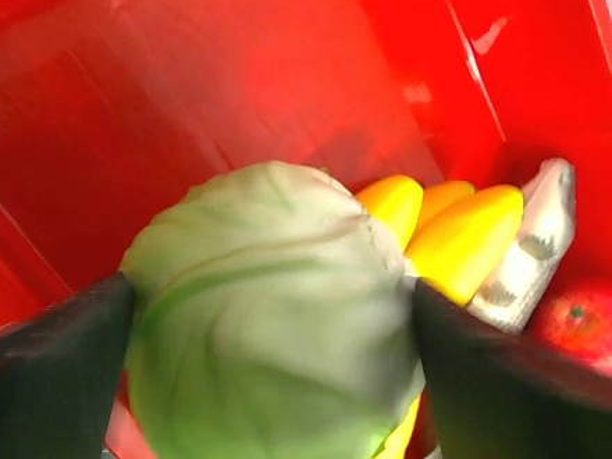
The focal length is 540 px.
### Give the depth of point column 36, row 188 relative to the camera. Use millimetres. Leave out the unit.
204

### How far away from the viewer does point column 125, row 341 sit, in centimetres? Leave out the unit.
13.4

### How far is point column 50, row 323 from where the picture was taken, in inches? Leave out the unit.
4.0

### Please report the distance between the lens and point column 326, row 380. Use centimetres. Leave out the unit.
11.9

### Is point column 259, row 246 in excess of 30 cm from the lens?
No.

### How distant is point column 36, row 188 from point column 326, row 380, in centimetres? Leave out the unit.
14.6

